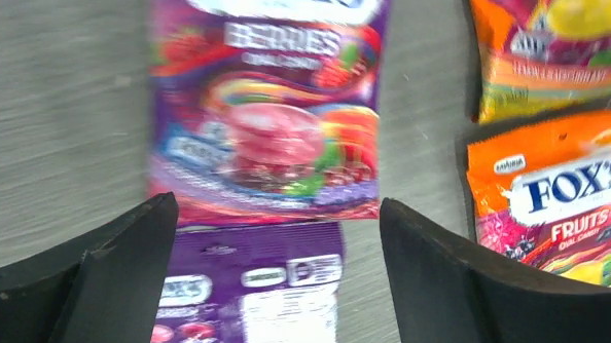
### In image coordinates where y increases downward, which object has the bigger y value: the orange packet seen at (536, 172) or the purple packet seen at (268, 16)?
the orange packet

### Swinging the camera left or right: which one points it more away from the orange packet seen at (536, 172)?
left

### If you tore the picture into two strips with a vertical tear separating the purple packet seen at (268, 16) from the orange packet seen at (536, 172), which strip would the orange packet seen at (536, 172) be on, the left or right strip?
right

